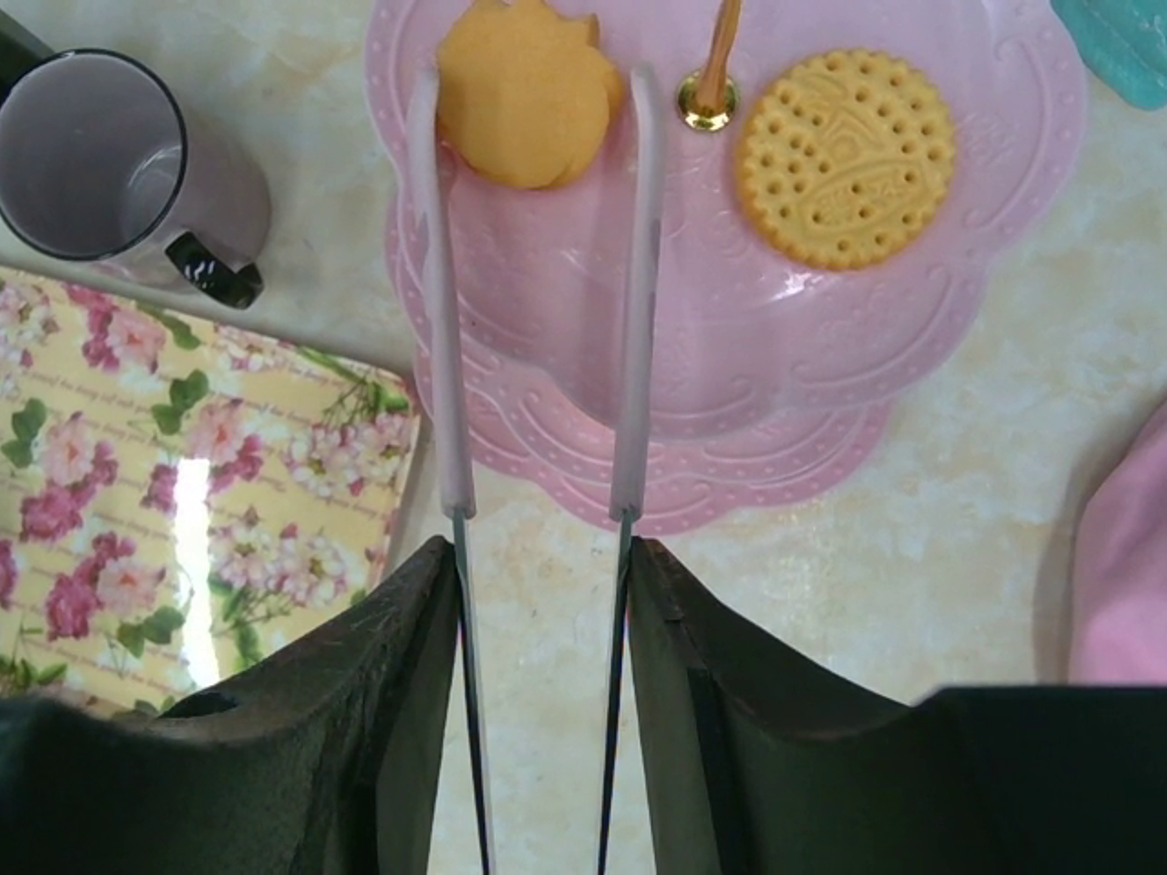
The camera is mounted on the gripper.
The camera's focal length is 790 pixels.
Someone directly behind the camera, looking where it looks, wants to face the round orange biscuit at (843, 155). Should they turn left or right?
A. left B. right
B
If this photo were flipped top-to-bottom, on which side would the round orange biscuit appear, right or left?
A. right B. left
A
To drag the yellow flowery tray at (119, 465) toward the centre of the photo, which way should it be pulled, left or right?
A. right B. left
A
